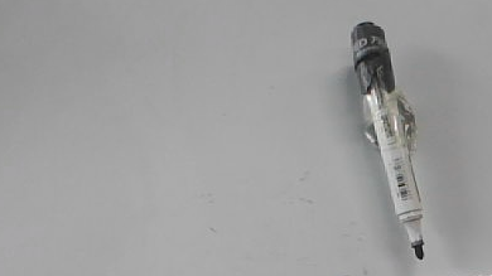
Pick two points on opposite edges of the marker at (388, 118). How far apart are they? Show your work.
True size ≈ 13.4 cm
Edges: (369, 22), (416, 256)
Size in the image = sqrt((416 - 369)^2 + (256 - 22)^2) = 239 px
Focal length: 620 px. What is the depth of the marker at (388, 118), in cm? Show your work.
Distance = focal length * true size / size in the image = 620 * 13.4 / 239 = 34.8 cm
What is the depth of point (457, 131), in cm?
36.4
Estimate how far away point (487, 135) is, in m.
0.362
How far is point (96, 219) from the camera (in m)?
0.368
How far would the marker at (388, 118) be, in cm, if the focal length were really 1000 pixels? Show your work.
Distance = focal length * true size / size in the image = 1000 * 13.4 / 239 = 56.1 cm
